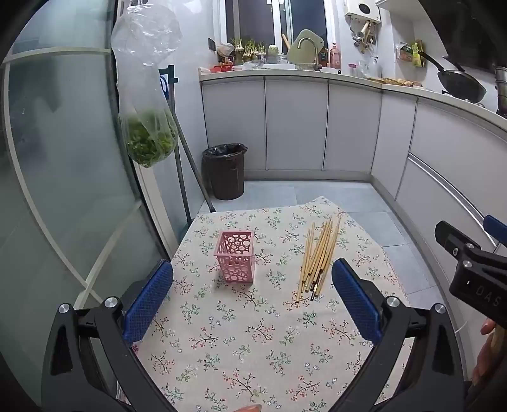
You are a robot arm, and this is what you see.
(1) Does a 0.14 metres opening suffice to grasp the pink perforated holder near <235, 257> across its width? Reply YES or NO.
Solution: YES.
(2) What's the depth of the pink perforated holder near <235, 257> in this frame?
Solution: Somewhere near 38.5 centimetres.
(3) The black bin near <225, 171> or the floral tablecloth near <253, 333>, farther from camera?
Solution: The black bin, it's more distant.
